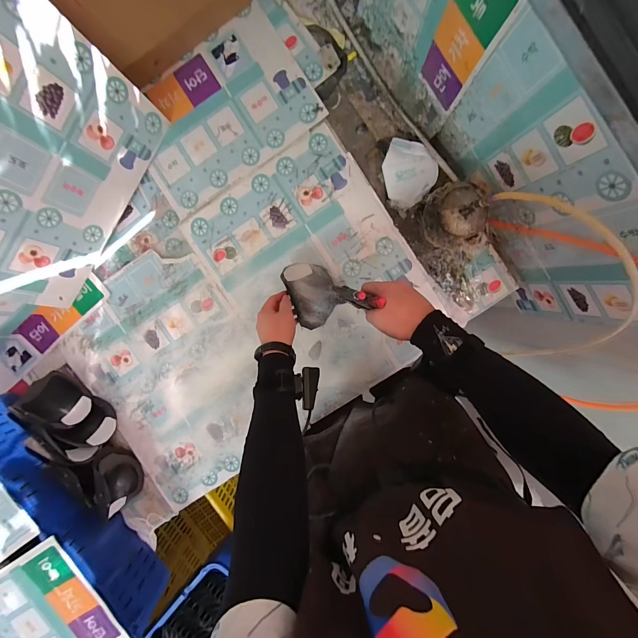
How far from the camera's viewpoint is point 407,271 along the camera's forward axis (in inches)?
26.49

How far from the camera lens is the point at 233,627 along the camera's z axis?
26.2cm

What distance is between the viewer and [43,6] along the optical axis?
1.447 feet

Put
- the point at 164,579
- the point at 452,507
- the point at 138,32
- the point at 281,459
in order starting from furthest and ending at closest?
the point at 164,579
the point at 138,32
the point at 281,459
the point at 452,507

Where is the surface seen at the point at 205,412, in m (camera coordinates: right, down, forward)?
(-0.263, 0.217, 0.722)

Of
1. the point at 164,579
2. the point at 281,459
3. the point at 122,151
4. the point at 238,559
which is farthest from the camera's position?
the point at 164,579

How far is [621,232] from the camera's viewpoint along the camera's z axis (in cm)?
41.2

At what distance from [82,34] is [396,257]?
2.145 ft

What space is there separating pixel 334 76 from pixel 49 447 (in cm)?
98.4

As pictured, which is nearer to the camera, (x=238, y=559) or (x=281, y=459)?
(x=238, y=559)

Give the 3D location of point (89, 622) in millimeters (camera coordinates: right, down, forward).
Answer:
(-447, 590, 604)

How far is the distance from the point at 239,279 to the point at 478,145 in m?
0.528

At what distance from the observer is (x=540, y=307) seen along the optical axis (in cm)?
67.5

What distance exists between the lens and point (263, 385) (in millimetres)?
497

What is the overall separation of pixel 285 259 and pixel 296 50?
0.432 meters

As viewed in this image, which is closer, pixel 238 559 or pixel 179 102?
pixel 238 559

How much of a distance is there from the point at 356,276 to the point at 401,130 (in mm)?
319

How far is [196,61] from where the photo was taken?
667 mm

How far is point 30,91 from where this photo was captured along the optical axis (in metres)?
0.474

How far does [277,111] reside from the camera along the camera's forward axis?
66.0cm

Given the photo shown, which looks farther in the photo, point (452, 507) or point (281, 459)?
point (281, 459)

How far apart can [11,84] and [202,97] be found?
32.5cm

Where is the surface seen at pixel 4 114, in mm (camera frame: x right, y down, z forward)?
(-468, -304, 462)
